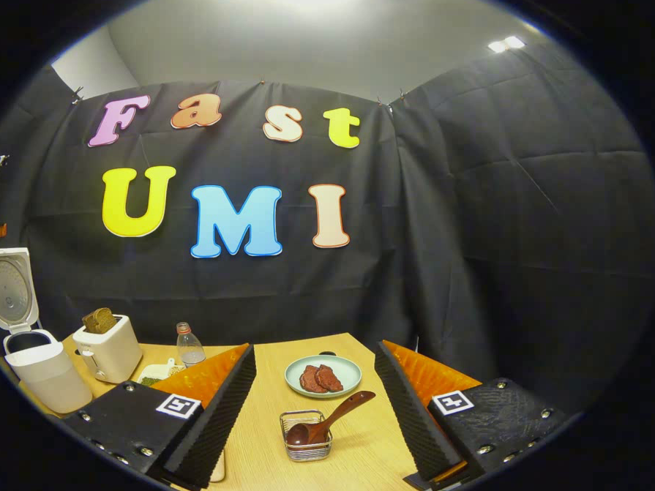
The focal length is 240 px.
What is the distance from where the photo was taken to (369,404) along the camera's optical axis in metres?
0.402

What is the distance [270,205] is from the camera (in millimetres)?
882

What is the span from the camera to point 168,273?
71.5 centimetres

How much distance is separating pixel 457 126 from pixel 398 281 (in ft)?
2.658

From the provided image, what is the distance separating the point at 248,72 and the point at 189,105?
16.12 inches

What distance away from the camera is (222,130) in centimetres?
81.4

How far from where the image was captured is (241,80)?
0.841 meters

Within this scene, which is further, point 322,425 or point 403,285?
point 403,285

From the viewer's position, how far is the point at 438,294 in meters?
0.812

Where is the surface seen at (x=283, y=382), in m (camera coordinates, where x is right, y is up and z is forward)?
(-0.106, -0.396, 0.503)

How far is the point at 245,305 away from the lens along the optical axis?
818 millimetres

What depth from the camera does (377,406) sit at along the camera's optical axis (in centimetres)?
39.1

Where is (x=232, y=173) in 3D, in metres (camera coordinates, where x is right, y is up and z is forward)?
(-0.367, 0.323, 0.833)

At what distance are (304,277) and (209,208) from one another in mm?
471

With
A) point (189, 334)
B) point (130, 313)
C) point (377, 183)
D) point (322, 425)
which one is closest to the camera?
point (322, 425)

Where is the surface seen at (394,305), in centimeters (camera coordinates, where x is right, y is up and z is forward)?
(28.1, -28.1, 92.8)

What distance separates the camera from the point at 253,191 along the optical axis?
0.861 m

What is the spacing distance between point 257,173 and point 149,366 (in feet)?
2.860

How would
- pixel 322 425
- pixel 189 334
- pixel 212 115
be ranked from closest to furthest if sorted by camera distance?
pixel 322 425 → pixel 189 334 → pixel 212 115

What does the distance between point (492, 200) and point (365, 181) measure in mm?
568

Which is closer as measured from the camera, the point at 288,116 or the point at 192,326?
the point at 192,326

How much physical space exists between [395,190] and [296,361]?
0.893m

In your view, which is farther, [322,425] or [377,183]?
[377,183]
